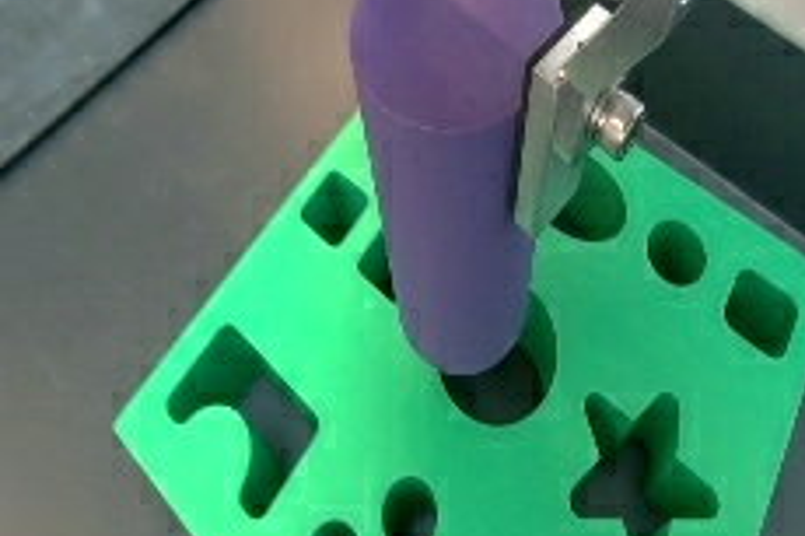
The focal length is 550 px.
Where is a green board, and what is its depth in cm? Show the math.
Position in the image: (365, 513)
Edge pixels: (194, 321), (767, 504)
Size in pixels = √((767 - 194)² + (504 - 321)²) = 602 px
True size ≈ 24.7 cm
Depth = focal length × true size / size in pixels = 550 × 24.7 / 602 = 22.6 cm
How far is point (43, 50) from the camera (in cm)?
36.6
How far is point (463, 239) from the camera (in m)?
0.14
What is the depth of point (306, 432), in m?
0.28
